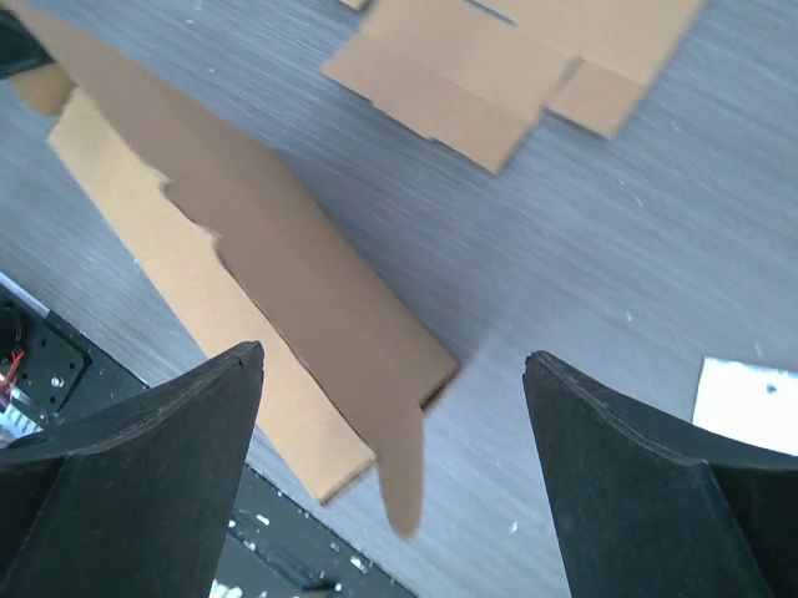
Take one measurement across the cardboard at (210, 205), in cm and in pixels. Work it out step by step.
True size ≈ 27.9 cm
Endpoints: (72, 26), (421, 476)
Apparent size = √((421 − 72)² + (476 − 26)²) = 569 px
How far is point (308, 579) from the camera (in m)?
0.428
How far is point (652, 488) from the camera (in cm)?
7.5
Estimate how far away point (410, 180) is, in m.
0.419
